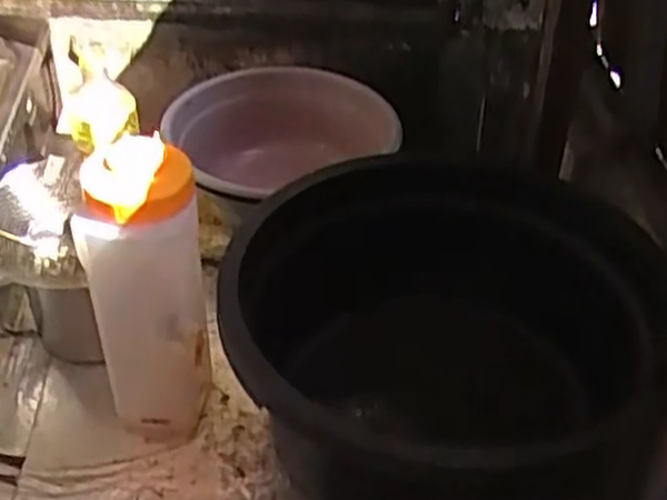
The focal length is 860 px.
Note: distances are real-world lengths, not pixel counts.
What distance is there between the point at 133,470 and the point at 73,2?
0.860 metres

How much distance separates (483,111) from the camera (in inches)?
46.58

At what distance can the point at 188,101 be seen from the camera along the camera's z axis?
1257 mm

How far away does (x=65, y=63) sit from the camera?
1406 millimetres

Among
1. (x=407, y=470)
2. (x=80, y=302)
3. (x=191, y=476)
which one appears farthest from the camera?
(x=80, y=302)

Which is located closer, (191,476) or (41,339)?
(191,476)

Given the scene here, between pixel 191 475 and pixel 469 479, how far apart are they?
0.315 metres

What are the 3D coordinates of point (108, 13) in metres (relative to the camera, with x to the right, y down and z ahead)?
(-0.365, -0.381, 1.429)

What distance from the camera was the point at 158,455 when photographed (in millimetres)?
870

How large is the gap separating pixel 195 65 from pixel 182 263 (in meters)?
0.649

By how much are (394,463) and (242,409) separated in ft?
0.957

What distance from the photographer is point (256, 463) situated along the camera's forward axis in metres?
0.857

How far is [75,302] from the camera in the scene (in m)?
0.936

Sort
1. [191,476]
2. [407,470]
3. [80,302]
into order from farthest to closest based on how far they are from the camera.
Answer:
[80,302]
[191,476]
[407,470]

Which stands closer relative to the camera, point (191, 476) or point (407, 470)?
point (407, 470)

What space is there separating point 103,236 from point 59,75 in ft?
2.458

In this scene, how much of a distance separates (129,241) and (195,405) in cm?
23.2

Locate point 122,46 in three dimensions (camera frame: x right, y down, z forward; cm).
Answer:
(-33.5, -32.2, 139.6)

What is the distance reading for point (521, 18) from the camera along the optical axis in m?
1.253

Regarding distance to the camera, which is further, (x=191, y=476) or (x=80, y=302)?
(x=80, y=302)

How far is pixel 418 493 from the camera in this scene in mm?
708

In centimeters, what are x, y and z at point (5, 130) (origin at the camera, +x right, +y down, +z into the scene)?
(-39.2, -14.1, 104.4)

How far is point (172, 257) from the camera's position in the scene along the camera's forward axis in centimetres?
82.4
